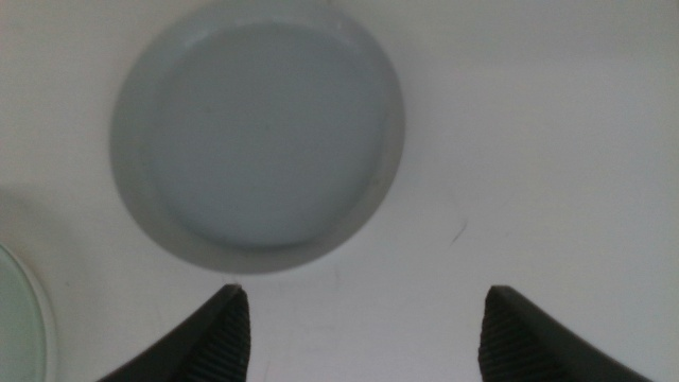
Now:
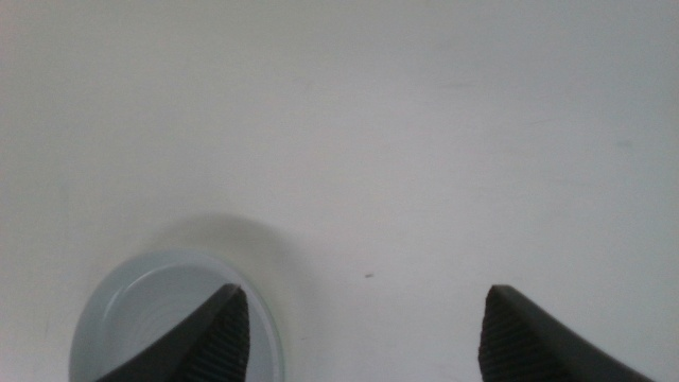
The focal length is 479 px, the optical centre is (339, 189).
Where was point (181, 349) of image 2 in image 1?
on the gripper
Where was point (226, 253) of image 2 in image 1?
out of view
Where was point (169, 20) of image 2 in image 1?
out of view
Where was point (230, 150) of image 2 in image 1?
out of view
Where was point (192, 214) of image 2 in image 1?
out of view
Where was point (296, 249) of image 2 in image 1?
[48, 190]
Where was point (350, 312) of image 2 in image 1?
[122, 236]
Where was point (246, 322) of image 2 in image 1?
on the gripper
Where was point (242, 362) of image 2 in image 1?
on the gripper
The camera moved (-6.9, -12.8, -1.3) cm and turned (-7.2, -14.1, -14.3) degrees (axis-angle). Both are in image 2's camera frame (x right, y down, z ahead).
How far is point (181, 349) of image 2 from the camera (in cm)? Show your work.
Match in image 1: it moves with the camera, so can't triangulate
Depth by eye ~ 8.3 cm
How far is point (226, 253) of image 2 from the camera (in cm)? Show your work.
Match in image 1: out of view, so can't triangulate
Depth by eye ~ 38.4 cm
